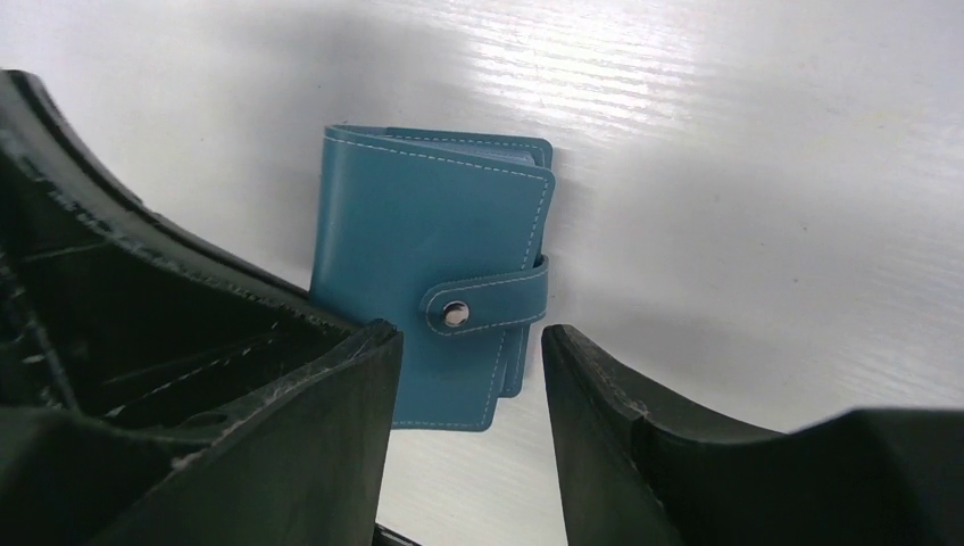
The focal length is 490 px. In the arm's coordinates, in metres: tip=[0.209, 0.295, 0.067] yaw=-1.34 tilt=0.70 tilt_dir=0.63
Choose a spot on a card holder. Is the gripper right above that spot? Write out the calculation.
Card holder: at (433, 264)
Where the gripper would land: (488, 312)
Offset right in the image ≈ -0.016 m
Offset up in the image ≈ 0.017 m
Image right, in the arm's axes = (cos(yaw), sin(yaw)) = (cos(-1.34), sin(-1.34)) = (0.229, -0.973)
Image up, in the arm's axes = (-sin(yaw), cos(yaw)) = (0.973, 0.229)
Move = offset right × image right + offset up × image up = -0.016 × (0.229, -0.973) + 0.017 × (0.973, 0.229) = (0.013, 0.019) m
Target = tip + move = (0.209, 0.295) + (0.013, 0.019) = (0.222, 0.314) m
Distance to move = √(0.013² + 0.019²) = 0.023 m
Lined up (within 0.02 m)? 0.023 ≥ 0.02, so no
